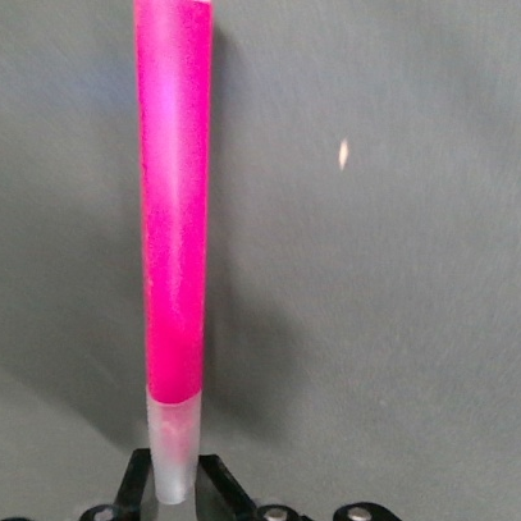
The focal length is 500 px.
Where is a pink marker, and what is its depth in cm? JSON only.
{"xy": [174, 28], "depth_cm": 8.3}
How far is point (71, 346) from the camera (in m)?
0.164
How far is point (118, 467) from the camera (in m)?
0.184
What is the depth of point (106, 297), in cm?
15.3
